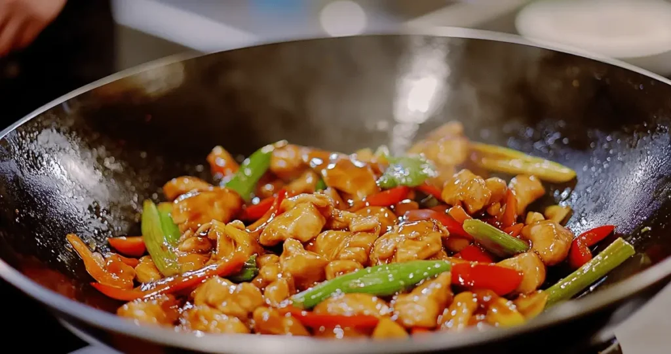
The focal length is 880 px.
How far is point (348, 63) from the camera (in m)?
0.499
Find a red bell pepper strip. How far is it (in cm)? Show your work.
Pixel: (174, 280)
Edges: (99, 291), (243, 264)
Span in the image = sqrt((243 - 99)^2 + (291 - 264)^2) = 147 px
Actual span: about 6.2 cm
Distance = focal length * actual span / span in the image = 880 * 6.2 / 147 = 37.1 cm
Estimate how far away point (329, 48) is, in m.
0.495
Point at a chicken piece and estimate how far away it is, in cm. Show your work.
Pixel: (350, 309)
Edges: (315, 328), (386, 304)
Span in the image = sqrt((386 - 315)^2 + (328 - 304)^2) = 75 px
Actual span: about 2.9 cm
Distance = focal length * actual span / span in the image = 880 * 2.9 / 75 = 34.0 cm
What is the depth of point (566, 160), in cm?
44.3
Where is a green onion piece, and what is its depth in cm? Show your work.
Pixel: (373, 280)
Edges: (291, 299), (449, 265)
Span in the image = sqrt((449 - 291)^2 + (299 - 265)^2) = 162 px
Actual span: about 6.6 cm
Distance = focal length * actual span / span in the image = 880 * 6.6 / 162 = 35.9 cm
